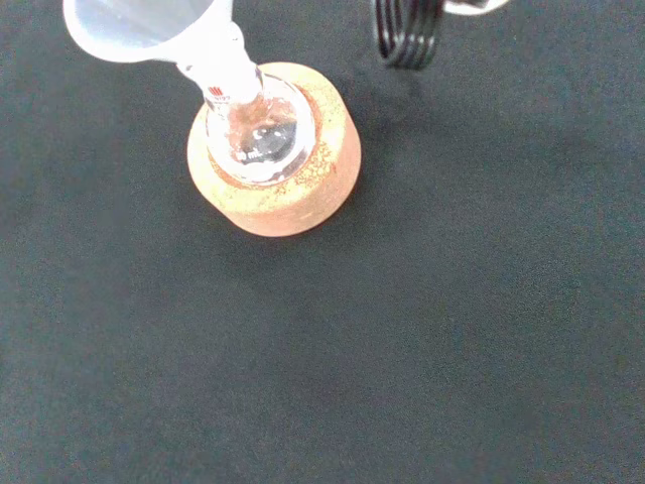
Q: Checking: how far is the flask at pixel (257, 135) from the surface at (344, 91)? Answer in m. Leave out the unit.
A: 0.075
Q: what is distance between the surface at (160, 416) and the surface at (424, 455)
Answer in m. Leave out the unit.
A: 0.124
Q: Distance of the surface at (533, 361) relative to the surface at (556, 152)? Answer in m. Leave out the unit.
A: 0.095
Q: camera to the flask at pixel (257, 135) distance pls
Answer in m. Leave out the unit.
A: 0.268
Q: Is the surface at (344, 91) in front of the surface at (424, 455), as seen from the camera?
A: no
